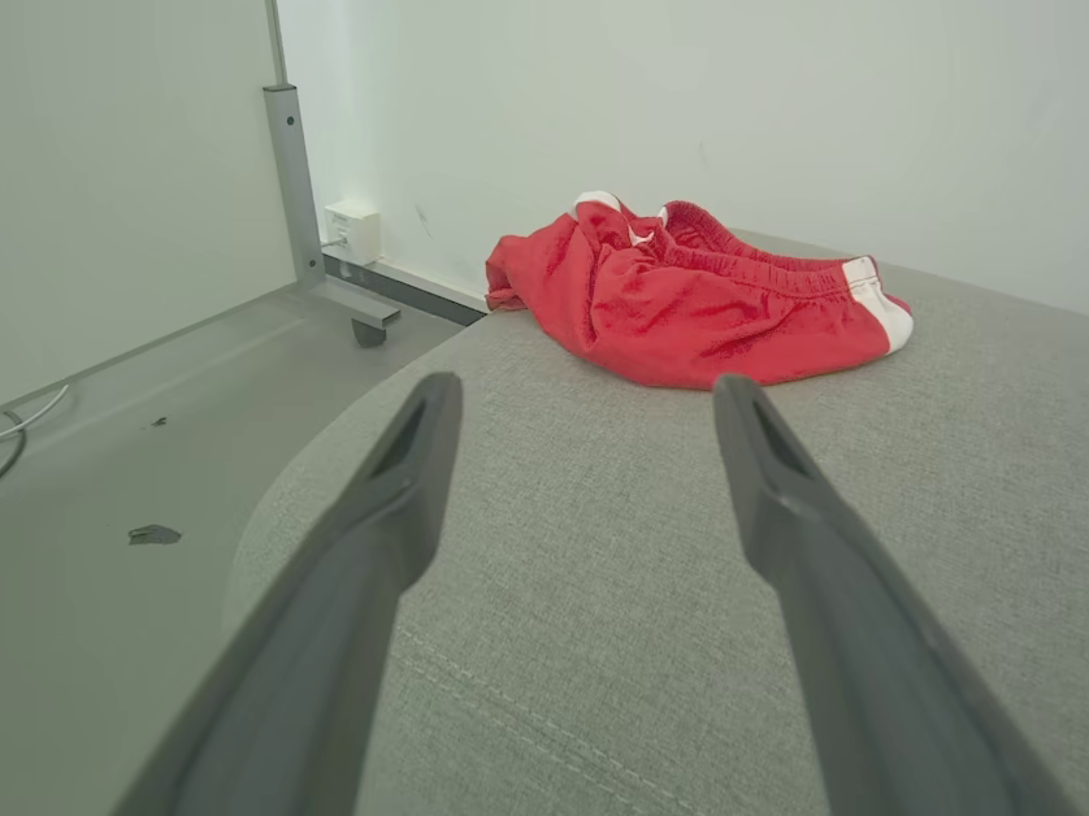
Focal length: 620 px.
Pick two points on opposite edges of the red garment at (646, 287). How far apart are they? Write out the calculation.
True size ≈ 25.9 cm
Opposite edges: (498, 243), (878, 357)
Size in pixels = √((878 − 498)² + (357 − 243)²) = 397 px
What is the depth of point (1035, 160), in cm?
58.3
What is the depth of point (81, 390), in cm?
87.4
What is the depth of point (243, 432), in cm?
81.8
